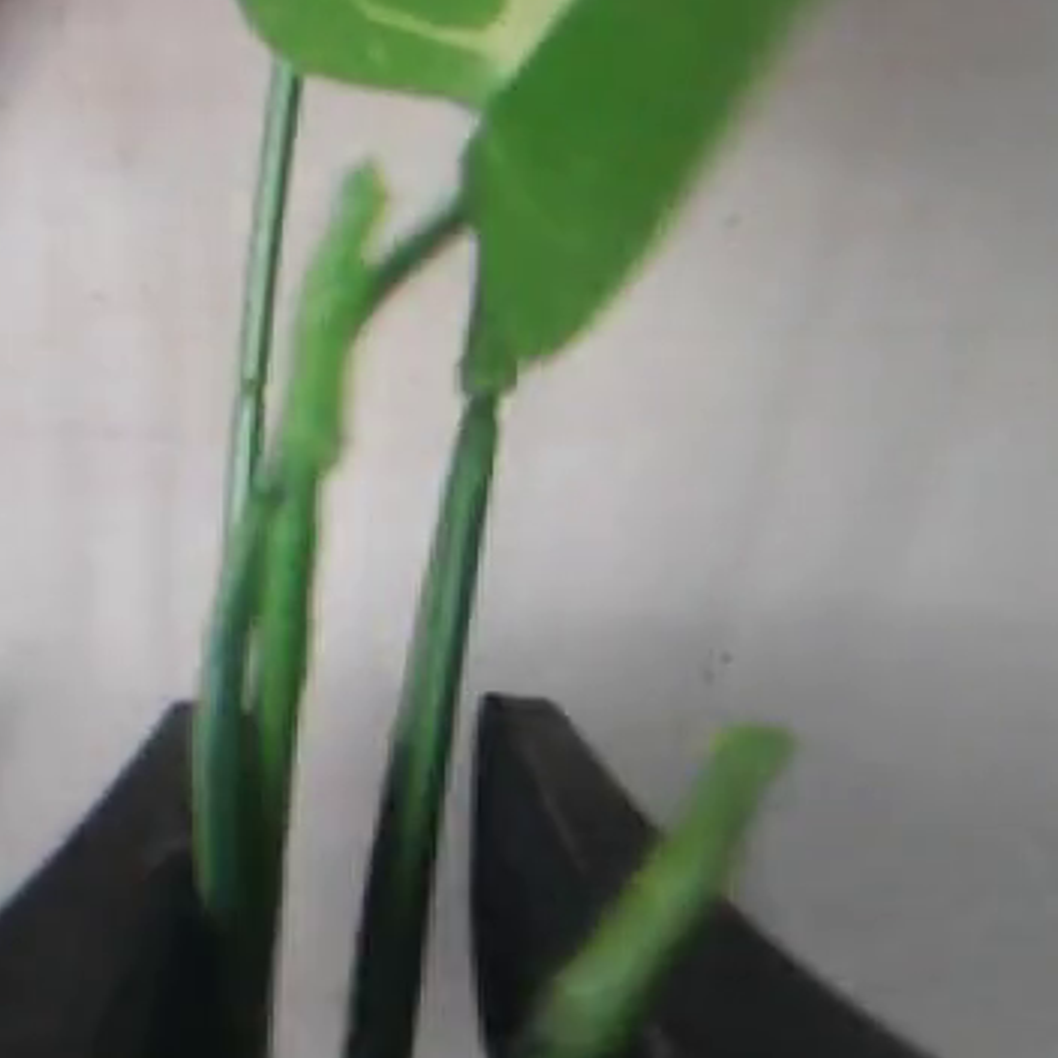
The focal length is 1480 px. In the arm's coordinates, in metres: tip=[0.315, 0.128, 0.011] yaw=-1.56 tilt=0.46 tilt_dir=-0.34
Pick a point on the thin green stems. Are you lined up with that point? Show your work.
Thin green stems: at (419, 659)
Spot straight below the gripper: (300, 742)
Offset right in the picture ~ 0.012 m
Offset up in the picture ~ 0.009 m
Picture right, in the arm's axes = (cos(yaw), sin(yaw)) = (cos(-1.56), sin(-1.56)) = (0.011, -1.000)
Picture up, in the arm's axes = (-sin(yaw), cos(yaw)) = (1.000, 0.011)
Move = offset right * picture right + offset up * picture up = 0.012 * (0.011, -1.000) + 0.009 * (1.000, 0.011) = (0.009, -0.012) m
New position = tip + move = (0.315, 0.128) + (0.009, -0.012) = (0.324, 0.116) m
Length of the move = sqrt(0.009**2 + (-0.012)**2) = 0.015 m
Lined up (within 0.02 m)? 0.015 < 0.02, so yes
